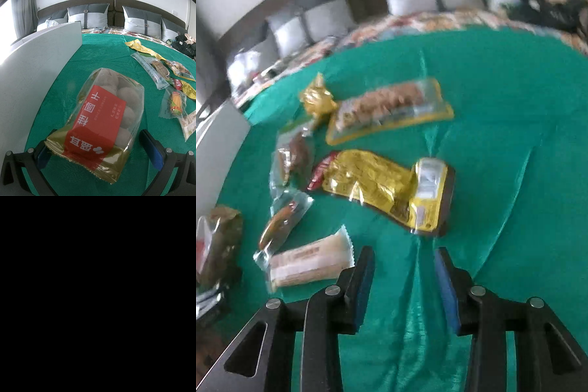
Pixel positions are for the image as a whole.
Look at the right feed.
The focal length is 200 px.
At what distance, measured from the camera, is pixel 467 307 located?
2.65 inches

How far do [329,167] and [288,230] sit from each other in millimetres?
78

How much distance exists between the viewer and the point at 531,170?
15.4 cm

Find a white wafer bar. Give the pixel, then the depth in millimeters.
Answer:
(309, 265), 152 millimeters

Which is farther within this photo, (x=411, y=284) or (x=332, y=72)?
(x=332, y=72)

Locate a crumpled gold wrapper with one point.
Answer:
(317, 98)

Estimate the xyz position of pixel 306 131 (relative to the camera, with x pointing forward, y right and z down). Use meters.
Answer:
(0.237, -0.111, -0.084)

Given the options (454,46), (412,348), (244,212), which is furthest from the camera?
(454,46)

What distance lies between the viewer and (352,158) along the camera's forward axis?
200 mm

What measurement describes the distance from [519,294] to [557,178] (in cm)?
11.3

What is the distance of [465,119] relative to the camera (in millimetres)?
202

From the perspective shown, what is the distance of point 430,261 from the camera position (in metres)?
0.146

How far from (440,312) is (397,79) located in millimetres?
310

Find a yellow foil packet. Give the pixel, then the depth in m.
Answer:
[378, 187], 0.177 m

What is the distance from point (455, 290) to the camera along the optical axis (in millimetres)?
76

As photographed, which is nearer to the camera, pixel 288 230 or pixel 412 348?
pixel 412 348

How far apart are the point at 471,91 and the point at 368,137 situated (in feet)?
0.484

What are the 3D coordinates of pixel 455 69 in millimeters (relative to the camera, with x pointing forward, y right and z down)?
(259, 96, -199)

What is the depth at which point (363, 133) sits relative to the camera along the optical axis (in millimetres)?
226

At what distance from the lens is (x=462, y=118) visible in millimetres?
204
